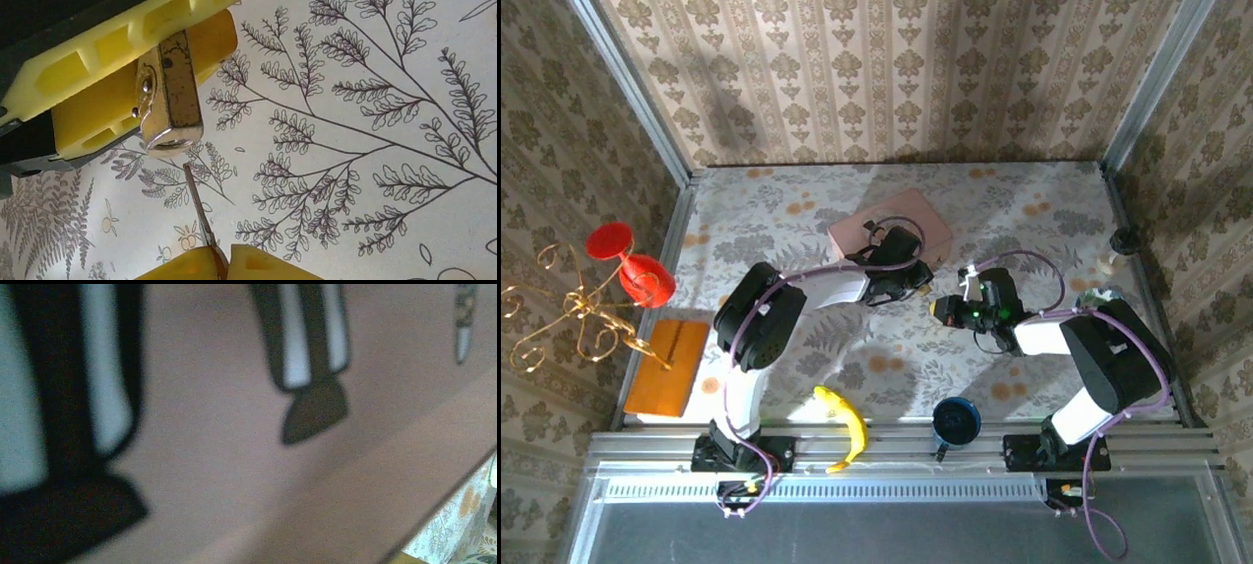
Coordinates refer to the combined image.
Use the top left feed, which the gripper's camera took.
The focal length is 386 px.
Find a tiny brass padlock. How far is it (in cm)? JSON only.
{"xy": [170, 98], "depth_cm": 8.7}
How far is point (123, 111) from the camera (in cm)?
10.4
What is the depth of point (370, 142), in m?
0.109
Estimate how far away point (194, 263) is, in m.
0.082
